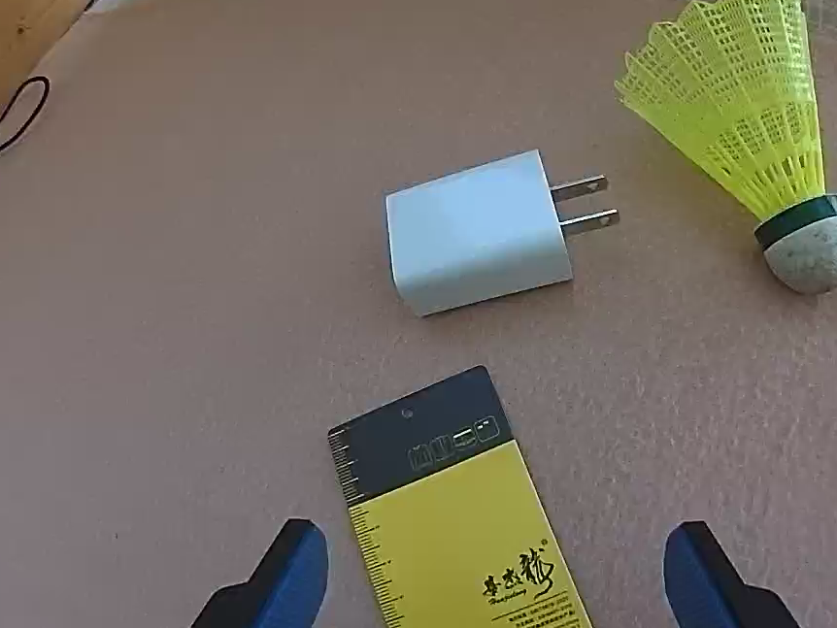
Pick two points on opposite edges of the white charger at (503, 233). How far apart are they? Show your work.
Physical size ≈ 3.7 cm
Opposite edges: (486, 164), (517, 291)
Size in pixels = √((517 - 486)² + (291 - 164)²) = 131 px
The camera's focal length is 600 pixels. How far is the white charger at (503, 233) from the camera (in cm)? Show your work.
Depth = focal length · physical size / size in pixels = 600 · 3.7 / 131 = 16.9 cm
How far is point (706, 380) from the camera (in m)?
0.151
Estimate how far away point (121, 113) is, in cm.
27.3
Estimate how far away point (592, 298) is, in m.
0.166
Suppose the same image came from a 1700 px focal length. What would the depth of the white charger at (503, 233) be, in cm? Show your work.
Depth = focal length · physical size / size in pixels = 1700 · 3.7 / 131 = 48.0 cm
